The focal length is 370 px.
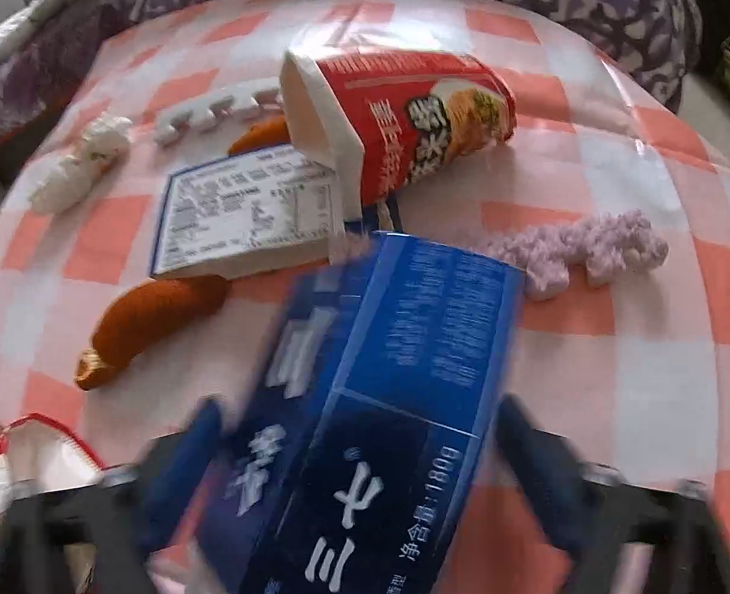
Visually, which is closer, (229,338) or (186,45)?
(229,338)

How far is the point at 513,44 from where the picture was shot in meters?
0.206

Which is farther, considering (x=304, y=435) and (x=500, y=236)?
(x=500, y=236)

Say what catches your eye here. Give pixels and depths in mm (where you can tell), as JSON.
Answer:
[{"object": "red noodle cup", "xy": [409, 114], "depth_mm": 117}, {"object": "torn red-edged wrapper", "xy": [36, 463]}, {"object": "sausage", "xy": [152, 318], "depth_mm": 132}, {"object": "blue box", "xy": [390, 421], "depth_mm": 79}, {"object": "lilac foam strip", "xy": [584, 251], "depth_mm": 126}, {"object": "white label card", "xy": [247, 210], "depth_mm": 141}]

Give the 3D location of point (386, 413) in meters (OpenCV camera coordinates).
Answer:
(0.005, 0.026, 0.080)

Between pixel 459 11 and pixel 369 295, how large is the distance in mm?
291

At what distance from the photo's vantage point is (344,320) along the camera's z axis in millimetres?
93

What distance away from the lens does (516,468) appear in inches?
3.44

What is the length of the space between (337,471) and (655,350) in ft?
0.433

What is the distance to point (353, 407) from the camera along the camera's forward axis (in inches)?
3.20

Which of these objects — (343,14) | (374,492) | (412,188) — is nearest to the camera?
(374,492)

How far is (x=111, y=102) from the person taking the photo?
0.762ft

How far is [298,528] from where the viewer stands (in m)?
0.071

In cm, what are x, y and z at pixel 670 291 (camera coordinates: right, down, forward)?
(13.7, -0.3, 12.3)

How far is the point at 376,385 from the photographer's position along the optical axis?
0.271ft

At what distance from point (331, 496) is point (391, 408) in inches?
0.95

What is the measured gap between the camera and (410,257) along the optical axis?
3.81 inches

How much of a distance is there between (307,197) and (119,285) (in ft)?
0.354
